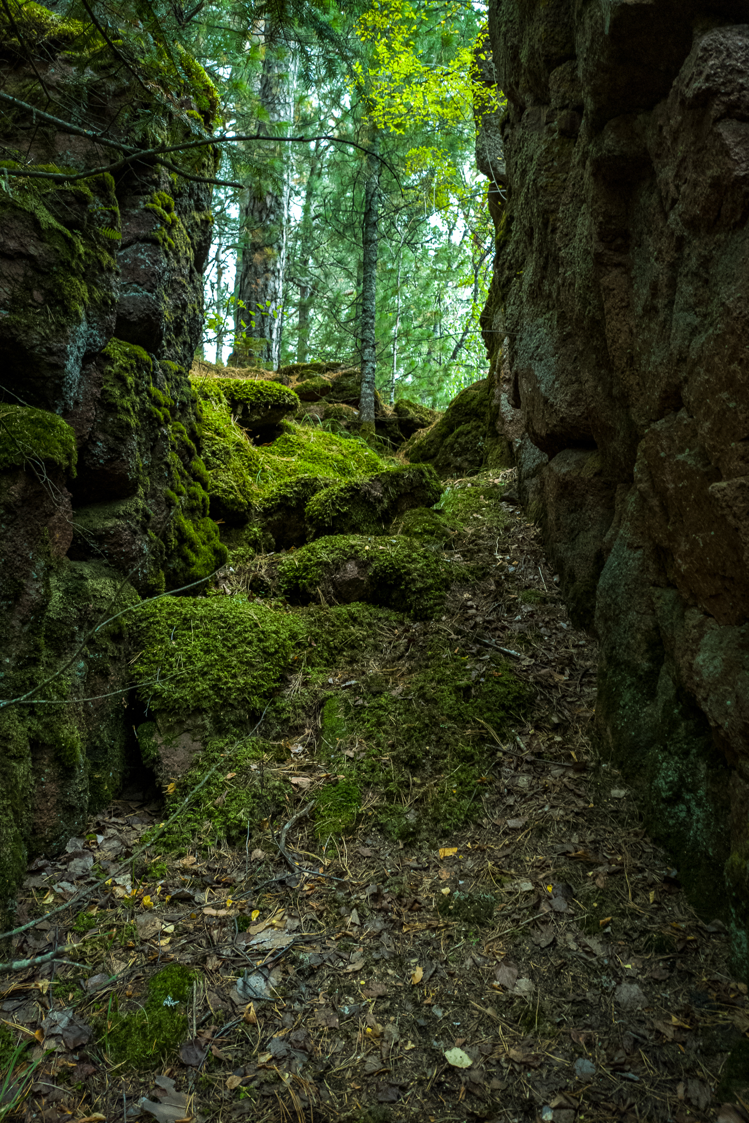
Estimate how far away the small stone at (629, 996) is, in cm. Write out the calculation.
Opposite edges: (614, 997), (646, 997)
Real size ≈ 12.4 cm
Apparent size = 646 - 614 = 32 px
Focal length ≈ 580 px
Distance from the camera = focal length · real size / apparent size = 580 · 12.4 / 32 = 224.8 cm
